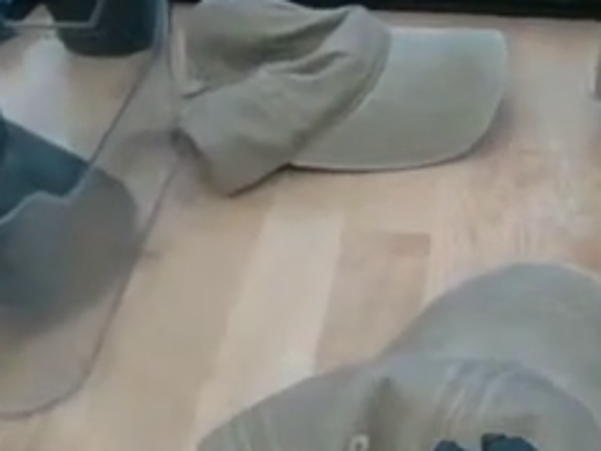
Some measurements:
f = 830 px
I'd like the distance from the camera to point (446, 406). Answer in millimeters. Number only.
251

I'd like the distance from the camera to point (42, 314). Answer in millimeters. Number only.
421

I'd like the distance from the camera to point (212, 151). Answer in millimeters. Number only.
485

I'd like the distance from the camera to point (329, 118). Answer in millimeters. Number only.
499

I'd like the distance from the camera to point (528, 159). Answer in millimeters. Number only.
502

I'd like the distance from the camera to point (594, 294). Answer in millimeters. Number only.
341

